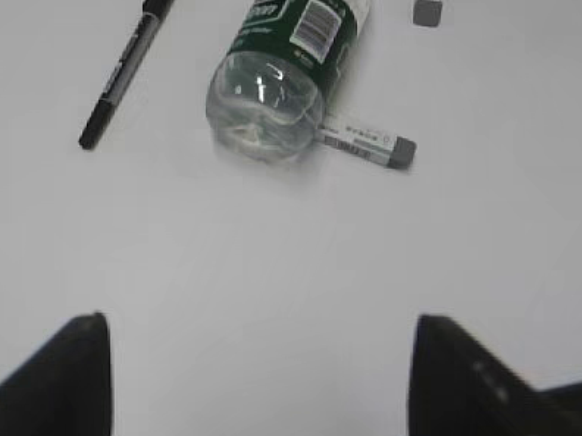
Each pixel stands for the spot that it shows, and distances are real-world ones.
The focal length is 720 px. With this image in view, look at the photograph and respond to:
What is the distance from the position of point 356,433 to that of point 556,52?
25.2 centimetres

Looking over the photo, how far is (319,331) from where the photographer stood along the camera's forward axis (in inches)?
13.62

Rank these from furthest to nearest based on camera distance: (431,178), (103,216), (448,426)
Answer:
(431,178), (103,216), (448,426)

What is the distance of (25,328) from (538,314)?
0.795ft

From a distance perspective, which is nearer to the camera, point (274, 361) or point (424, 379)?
point (424, 379)

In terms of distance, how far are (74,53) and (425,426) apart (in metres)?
0.35

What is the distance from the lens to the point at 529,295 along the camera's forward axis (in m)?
0.36

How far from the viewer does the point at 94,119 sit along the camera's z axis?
378 mm

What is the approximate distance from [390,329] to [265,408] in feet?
0.23

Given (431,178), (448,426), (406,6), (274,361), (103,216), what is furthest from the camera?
(406,6)

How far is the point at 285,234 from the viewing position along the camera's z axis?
366 mm

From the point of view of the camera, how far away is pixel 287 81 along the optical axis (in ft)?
1.13

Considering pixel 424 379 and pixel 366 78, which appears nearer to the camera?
pixel 424 379

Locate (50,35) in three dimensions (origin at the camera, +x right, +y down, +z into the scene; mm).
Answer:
(-139, -106, 407)

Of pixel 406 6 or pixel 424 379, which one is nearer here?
pixel 424 379

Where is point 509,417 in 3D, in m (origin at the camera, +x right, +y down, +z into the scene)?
(0.025, 0.023, 0.089)

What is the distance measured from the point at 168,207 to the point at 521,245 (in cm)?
17.9

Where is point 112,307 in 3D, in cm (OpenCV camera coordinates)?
(-8.5, 4.3, 34.2)

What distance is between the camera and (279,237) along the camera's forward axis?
0.36m

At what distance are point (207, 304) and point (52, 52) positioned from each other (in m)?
0.18

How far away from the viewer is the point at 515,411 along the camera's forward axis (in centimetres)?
9.0

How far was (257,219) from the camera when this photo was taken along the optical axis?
368 millimetres

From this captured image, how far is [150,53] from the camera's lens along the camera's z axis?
40.8cm
